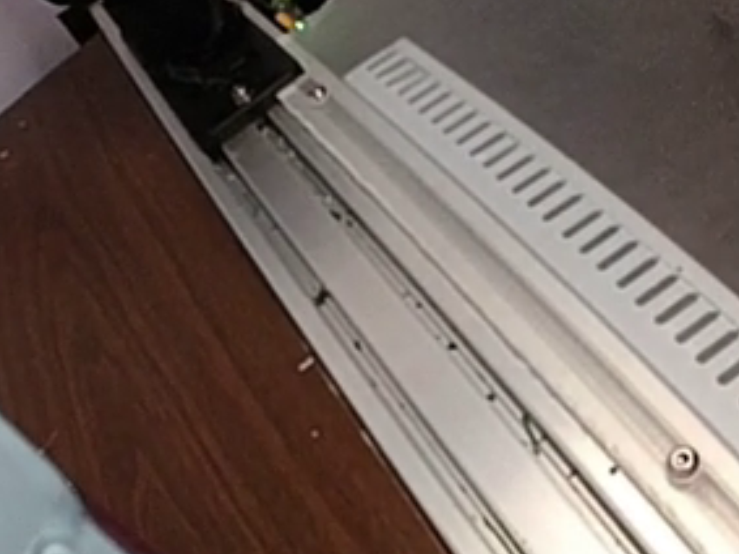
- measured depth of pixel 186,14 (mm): 478
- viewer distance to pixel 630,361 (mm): 283
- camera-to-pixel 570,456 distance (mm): 271
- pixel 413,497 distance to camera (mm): 289
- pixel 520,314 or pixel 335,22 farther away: pixel 335,22
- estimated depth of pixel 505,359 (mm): 305
